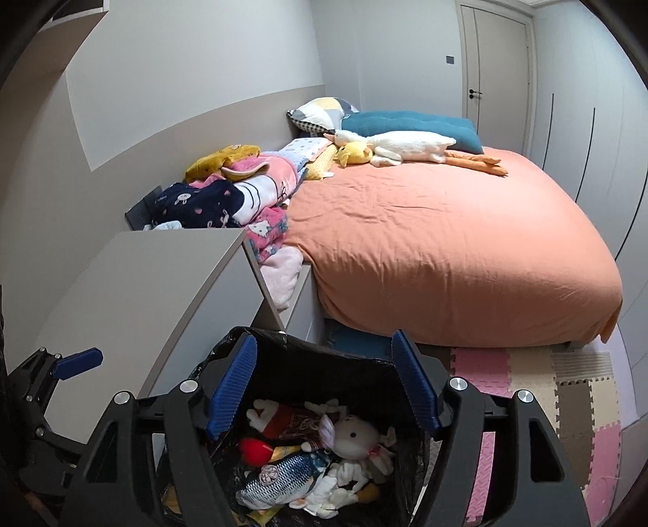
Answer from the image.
Estimate the camera's range to the surface at (x=205, y=408). Round it.
The camera is 0.07 m from the surface at (x=205, y=408).
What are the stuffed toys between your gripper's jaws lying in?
A black plastic bag
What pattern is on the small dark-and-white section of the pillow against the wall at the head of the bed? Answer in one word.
Checkered
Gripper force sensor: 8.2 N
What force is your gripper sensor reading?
8.2 N
In this image, is the orange bed near (x=446, y=243) over 0.5 m away from the camera?
Yes.
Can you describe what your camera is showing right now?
A bedroom with a bed under an orange cover, a pile of folded clothes beside it, a foam tile mat on the floor, and a black bag of stuffed toys below the gripper.
